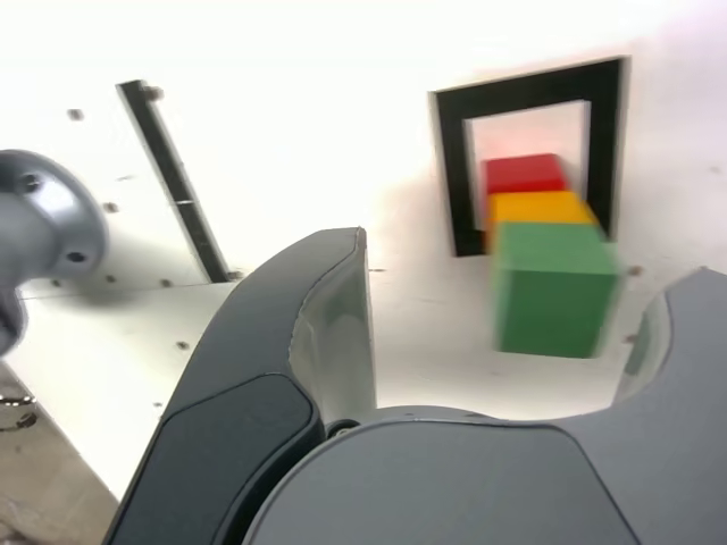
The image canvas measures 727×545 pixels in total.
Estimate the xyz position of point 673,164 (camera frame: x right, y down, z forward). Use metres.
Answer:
(0.172, -0.060, 0.242)

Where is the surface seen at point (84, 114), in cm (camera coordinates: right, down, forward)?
(-18.2, -10.5, 29.0)

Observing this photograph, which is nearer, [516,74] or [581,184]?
[516,74]

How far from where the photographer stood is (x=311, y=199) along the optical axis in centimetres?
29.4

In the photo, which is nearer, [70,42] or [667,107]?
[667,107]

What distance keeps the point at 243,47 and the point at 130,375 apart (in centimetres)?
33.3

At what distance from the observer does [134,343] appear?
0.405m

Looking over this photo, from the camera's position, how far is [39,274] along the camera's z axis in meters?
0.321

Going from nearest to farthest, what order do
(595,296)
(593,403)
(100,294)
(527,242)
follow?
(595,296) → (527,242) → (593,403) → (100,294)

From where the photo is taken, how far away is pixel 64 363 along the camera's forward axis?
443mm

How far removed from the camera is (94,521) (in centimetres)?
276.8

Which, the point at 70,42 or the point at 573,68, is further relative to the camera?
the point at 70,42

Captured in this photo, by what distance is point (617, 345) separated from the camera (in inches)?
12.30

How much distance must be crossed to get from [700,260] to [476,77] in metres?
0.177

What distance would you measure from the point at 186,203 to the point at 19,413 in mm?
2672

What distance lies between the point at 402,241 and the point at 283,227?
83 mm

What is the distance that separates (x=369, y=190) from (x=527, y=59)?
11.3 cm

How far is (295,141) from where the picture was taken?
27.4 centimetres

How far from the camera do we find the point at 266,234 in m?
0.315

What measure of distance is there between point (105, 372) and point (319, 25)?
38.6 centimetres

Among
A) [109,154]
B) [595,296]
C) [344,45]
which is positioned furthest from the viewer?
[109,154]

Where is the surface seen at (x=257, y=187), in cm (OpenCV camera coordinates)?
(-6.9, -5.7, 29.6)

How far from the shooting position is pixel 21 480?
8.005 ft
